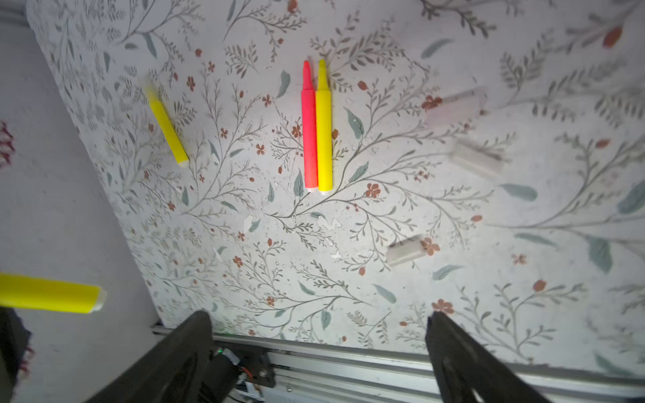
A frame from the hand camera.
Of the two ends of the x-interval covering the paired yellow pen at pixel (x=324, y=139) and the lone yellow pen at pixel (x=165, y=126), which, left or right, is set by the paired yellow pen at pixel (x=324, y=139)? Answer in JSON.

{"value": "right"}

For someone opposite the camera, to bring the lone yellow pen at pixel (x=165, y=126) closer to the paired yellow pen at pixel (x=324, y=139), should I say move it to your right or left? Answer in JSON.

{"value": "left"}

